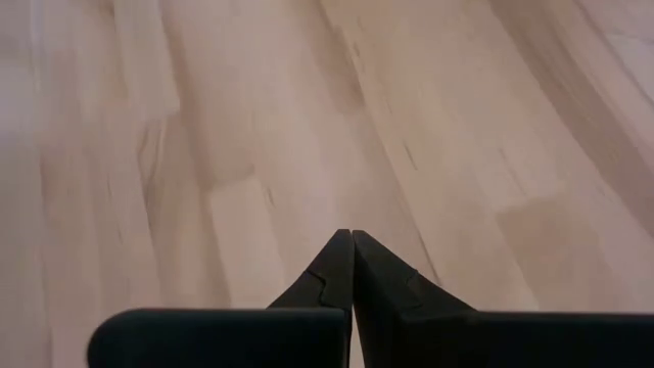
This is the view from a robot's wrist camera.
> Estimate how far from the lens the spot at (82,108) is. Give it in centimeters. A rough figure will do. Just the number.
29
> When you look at this picture and think about how far things are from the camera, which would you say is nearer, the spot at (84,340) or the spot at (610,144)?
spot at (610,144)
> Depth of the spot at (140,162) from the viewer, in centimeters? A rough figure will do. Just the number.
27
> What's the camera depth reading for the spot at (402,34), in centimeters? A rough figure will do. Just the number.
25
> The spot at (148,99) — depth, in centimeters? A rough figure will do. Just the number.
28
